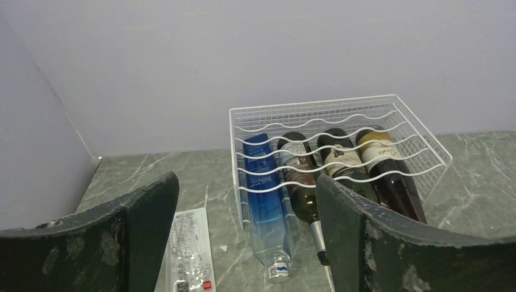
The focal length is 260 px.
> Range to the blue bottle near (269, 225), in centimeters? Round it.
44 cm or so.
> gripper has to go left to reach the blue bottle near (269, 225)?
no
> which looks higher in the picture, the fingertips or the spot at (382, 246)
The fingertips are higher in the picture.
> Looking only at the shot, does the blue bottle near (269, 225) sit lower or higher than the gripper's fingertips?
The blue bottle near (269, 225) is lower in the shot.
